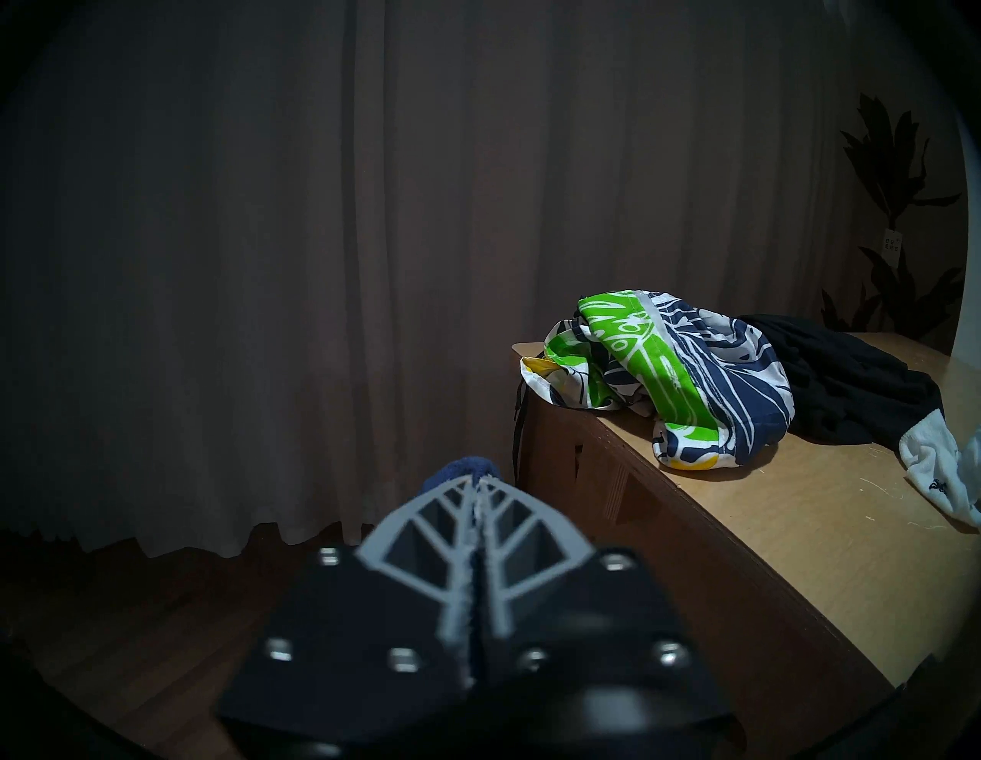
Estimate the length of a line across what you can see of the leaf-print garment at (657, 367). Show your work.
Physical size ≈ 17.0 cm
Opposite edges: (568, 319), (783, 435)
Size in pixels = √((783 − 568)² + (435 − 319)²) = 244 px
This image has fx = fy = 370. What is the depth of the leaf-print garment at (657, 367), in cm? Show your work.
Distance = focal length × physical size ÷ size in pixels = 370 × 17.0 ÷ 244 = 25.8 cm
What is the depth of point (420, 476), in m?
1.10
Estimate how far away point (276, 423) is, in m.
0.94
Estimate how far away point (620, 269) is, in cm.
108.4
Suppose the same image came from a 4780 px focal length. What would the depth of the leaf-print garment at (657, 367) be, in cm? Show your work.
Distance = focal length × physical size ÷ size in pixels = 4780 × 17.0 ÷ 244 = 333.0 cm
